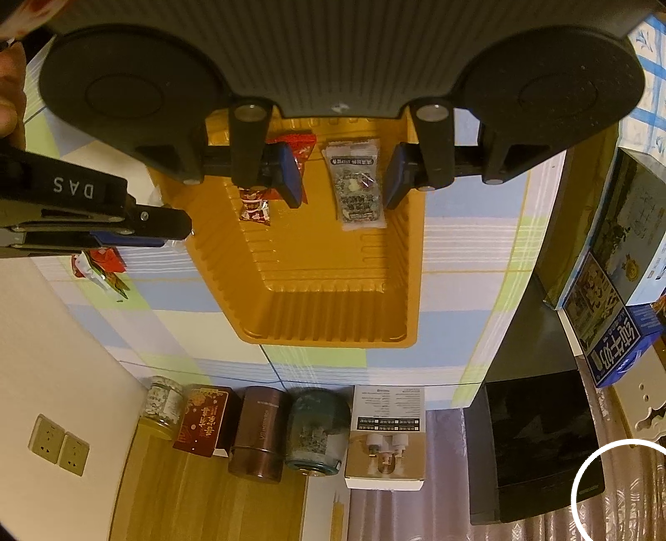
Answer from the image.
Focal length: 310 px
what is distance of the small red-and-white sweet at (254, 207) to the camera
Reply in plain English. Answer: Depth: 29.2 centimeters.
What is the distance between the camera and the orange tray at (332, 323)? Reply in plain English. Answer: Maybe 36.1 centimeters.
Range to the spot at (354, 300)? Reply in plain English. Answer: That's 37.2 centimeters.
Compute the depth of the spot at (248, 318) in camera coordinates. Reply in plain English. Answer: Approximately 36.5 centimeters.
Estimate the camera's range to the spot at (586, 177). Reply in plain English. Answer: Approximately 55.5 centimeters.
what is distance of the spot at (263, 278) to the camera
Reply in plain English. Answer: Maybe 38.0 centimeters.
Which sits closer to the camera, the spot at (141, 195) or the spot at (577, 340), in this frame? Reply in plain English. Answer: the spot at (141, 195)
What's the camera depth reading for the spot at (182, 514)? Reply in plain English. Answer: Looks like 48.5 centimeters.
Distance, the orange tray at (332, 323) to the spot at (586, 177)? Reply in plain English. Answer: Straight line: 70.5 centimeters.
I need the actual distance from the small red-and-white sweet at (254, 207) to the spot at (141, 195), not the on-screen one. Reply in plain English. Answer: I'd say 14.9 centimeters.
